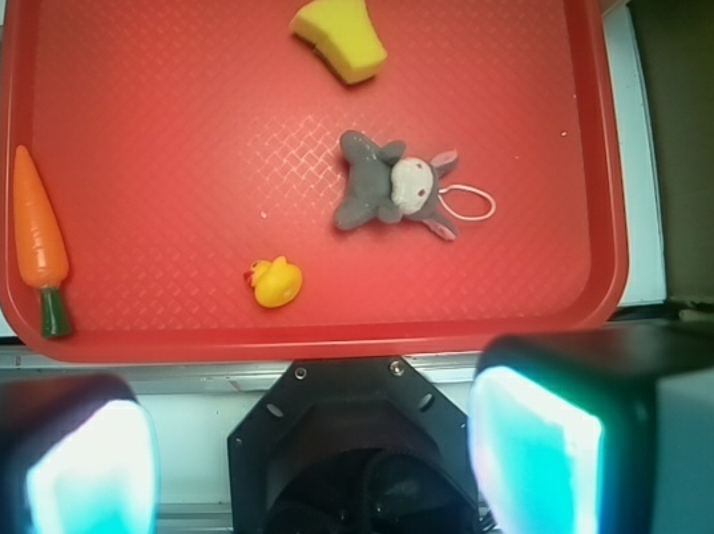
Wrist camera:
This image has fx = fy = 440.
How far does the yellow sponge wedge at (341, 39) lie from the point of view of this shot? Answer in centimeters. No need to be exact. 27 cm
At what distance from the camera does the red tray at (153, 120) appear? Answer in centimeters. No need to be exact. 29 cm
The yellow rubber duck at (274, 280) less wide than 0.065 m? yes
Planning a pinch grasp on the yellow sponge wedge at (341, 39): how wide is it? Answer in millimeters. 39 mm
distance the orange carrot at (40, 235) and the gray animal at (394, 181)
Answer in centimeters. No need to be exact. 22 cm
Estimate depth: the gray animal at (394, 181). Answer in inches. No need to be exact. 10 in
